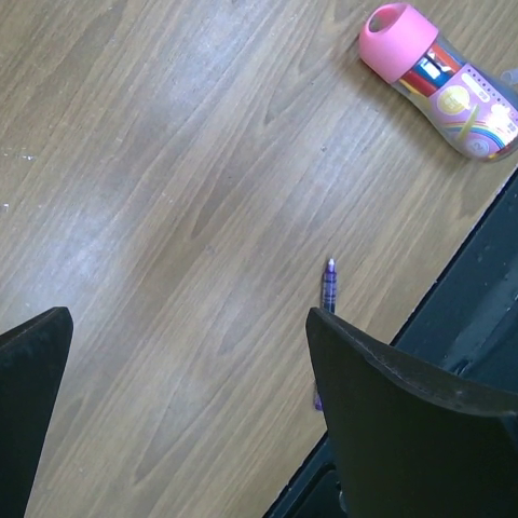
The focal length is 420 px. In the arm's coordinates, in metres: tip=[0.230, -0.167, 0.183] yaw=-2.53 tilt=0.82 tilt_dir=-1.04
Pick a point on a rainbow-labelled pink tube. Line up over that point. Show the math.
Rainbow-labelled pink tube: at (479, 113)
Where the gripper would land: (177, 275)
Error right in the picture: about 0.204 m
Error up in the picture: about 0.111 m
Picture right, in the arm's axes = (cos(yaw), sin(yaw)) = (cos(-2.53), sin(-2.53)) = (-0.819, -0.574)
Picture up, in the arm's axes = (-sin(yaw), cos(yaw)) = (0.574, -0.819)
Move = error right * picture right + error up * picture up = 0.204 * (-0.819, -0.574) + 0.111 * (0.574, -0.819) = (-0.103, -0.208) m
Target = tip + move = (0.230, -0.167) + (-0.103, -0.208) = (0.127, -0.375) m
Distance to move = sqrt((-0.103)^2 + (-0.208)^2) = 0.232 m
Lined up to begin with (within 0.02 m)? 0.232 >= 0.02, so no
